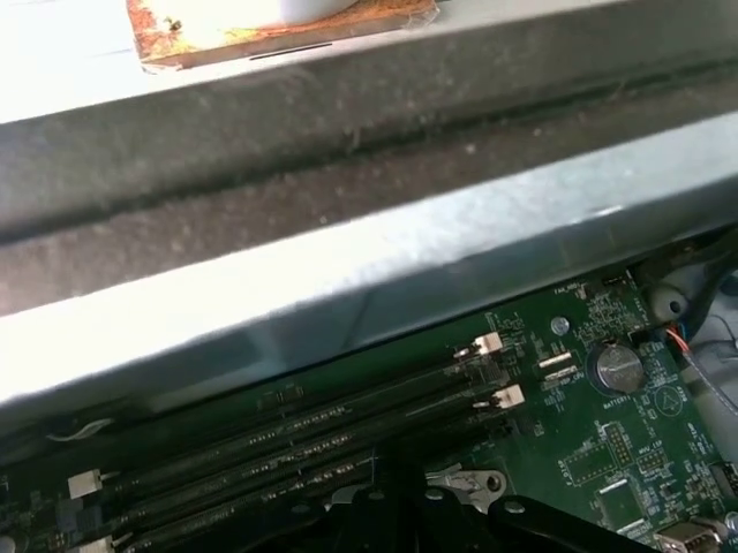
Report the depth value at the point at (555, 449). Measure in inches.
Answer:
7.0 in
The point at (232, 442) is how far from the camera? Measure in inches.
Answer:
6.4 in
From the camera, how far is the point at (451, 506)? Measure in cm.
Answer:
10.1 cm
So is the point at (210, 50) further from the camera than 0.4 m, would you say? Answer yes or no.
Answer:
no
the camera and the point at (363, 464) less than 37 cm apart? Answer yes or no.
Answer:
yes
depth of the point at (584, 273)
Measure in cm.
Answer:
20.1 cm
